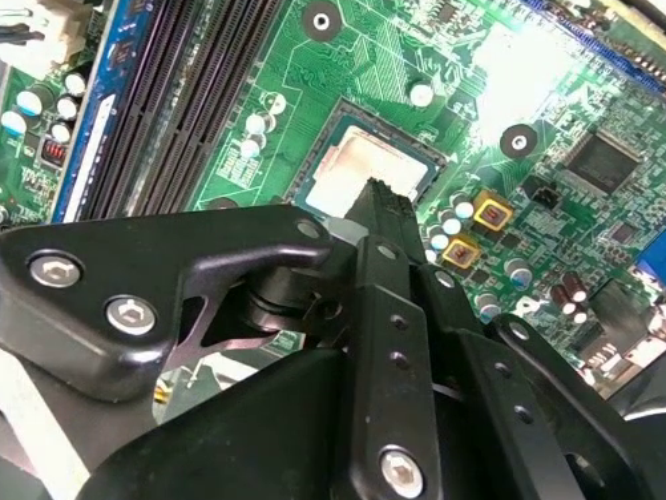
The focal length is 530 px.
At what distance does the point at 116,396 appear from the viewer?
0.070 meters

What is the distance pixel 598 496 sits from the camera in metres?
0.093

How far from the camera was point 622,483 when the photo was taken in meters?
0.090

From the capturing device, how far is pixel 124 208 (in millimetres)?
194

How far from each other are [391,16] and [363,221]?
2.51 inches

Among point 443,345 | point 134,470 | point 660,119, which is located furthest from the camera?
point 660,119

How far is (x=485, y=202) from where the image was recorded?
0.587 feet

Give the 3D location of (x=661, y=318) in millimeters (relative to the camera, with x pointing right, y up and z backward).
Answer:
(116, -24, -182)

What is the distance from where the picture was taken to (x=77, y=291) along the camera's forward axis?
7.1 cm

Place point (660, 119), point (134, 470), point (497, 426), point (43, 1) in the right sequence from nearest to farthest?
point (134, 470)
point (497, 426)
point (43, 1)
point (660, 119)

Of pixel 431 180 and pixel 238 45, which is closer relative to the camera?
pixel 238 45

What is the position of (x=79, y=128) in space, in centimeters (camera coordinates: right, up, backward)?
(-7.0, 3.3, -14.5)

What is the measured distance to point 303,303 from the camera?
11.2 cm

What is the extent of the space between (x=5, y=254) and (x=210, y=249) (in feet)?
0.104

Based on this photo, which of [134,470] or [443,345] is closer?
[134,470]

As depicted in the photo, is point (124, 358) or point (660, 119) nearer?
point (124, 358)

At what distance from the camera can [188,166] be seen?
0.181m

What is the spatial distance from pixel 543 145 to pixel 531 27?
0.039 metres

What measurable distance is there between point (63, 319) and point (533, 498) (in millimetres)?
65

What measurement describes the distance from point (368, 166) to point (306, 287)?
79mm

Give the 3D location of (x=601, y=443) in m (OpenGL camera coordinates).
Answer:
(0.050, -0.036, -0.096)

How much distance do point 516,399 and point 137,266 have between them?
0.065 metres

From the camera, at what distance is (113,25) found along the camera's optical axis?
131 mm
